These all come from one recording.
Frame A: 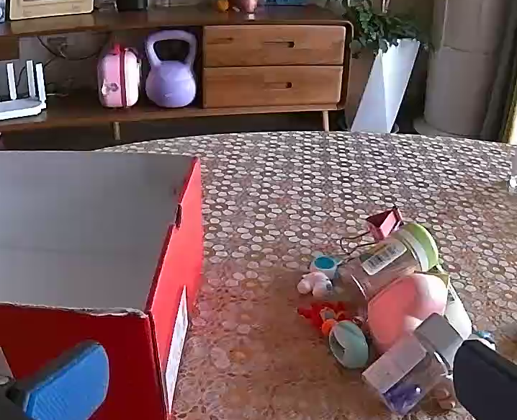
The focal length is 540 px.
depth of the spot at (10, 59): 1.79 m
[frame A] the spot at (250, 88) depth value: 1.87 m
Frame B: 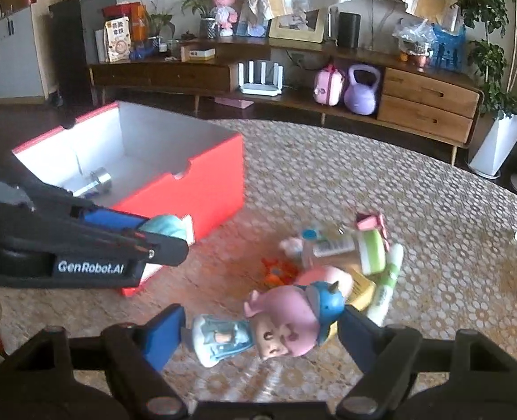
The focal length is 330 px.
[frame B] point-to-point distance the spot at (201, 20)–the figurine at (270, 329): 2.09 m
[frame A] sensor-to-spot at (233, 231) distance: 0.57 m
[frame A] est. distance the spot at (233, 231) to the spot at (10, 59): 1.62 m
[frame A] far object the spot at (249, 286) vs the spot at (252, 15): The spot at (252, 15)
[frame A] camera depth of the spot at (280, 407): 0.36 m
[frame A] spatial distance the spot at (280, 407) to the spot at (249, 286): 0.14 m
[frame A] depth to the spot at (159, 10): 1.87 m
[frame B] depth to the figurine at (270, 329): 0.12 m
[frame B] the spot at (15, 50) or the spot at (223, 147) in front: The spot at (223, 147)
